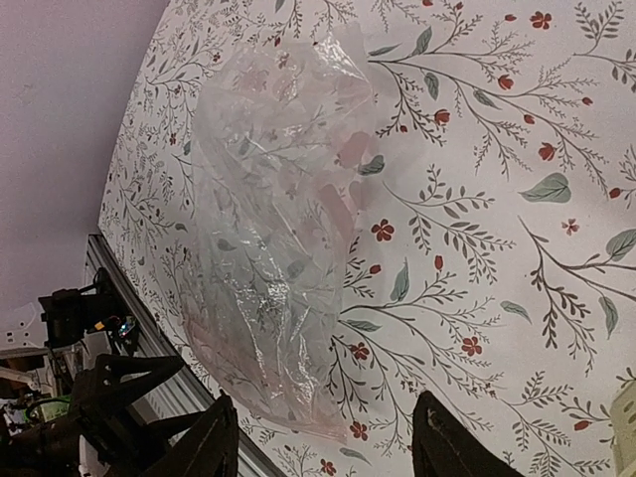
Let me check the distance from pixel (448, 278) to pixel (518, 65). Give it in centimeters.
Approximately 15.7cm.
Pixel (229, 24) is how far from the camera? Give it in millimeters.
I'd say 364mm.
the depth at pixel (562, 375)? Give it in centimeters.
Its depth is about 16.6cm.
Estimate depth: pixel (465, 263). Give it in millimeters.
It's about 210mm away.
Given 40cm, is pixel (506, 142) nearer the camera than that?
yes
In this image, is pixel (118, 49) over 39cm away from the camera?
yes
